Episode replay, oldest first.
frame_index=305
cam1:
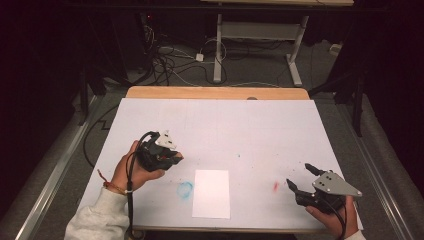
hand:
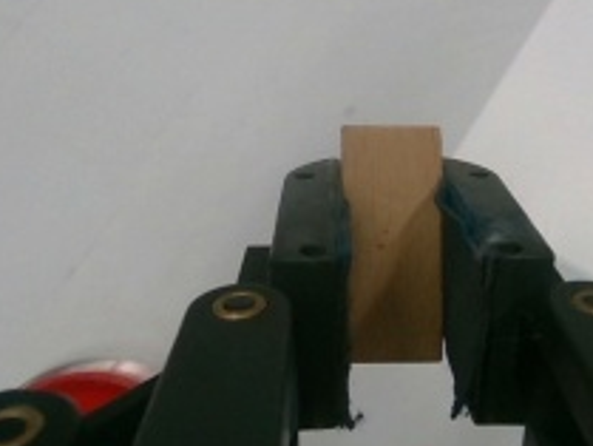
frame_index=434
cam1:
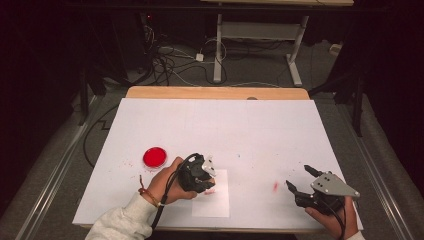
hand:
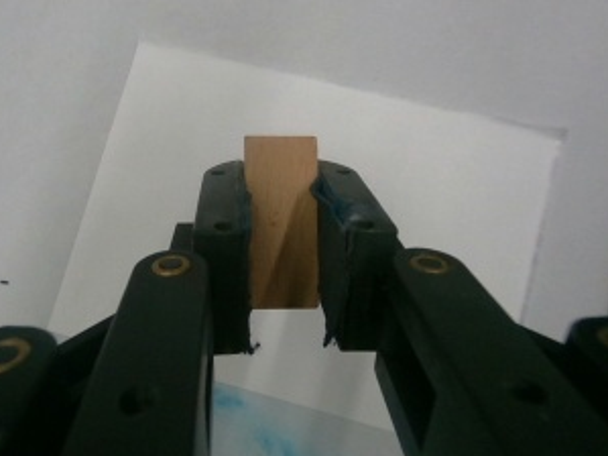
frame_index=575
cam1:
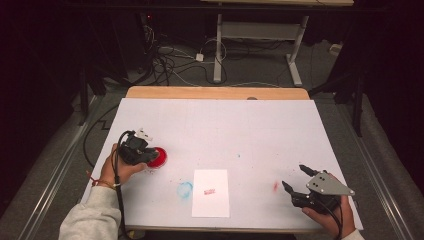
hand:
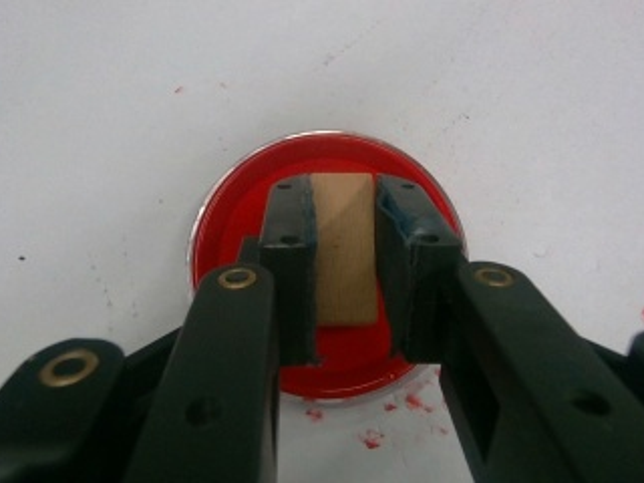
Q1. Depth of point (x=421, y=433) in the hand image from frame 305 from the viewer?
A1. Approx. 0.179 m.

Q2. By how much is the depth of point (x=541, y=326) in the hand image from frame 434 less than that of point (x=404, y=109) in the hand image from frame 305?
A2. 0.062 m.

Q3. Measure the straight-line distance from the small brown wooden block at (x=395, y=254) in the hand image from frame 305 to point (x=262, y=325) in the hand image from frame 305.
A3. Approx. 0.036 m.

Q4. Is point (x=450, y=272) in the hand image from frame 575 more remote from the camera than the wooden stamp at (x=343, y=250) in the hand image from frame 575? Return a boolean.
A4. False

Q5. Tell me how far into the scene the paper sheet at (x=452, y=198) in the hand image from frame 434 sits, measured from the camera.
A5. Approx. 0.151 m.

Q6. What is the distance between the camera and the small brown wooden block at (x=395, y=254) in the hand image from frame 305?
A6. Approx. 0.103 m.

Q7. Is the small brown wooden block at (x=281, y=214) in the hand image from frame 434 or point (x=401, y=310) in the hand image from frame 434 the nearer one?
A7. Point (x=401, y=310) in the hand image from frame 434.

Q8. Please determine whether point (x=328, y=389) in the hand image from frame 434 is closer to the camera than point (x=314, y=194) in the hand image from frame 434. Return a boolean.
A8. False

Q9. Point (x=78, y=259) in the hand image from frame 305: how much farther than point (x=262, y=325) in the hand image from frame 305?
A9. Approx. 0.142 m.

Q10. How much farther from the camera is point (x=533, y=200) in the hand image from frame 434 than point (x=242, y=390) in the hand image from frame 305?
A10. 0.090 m.

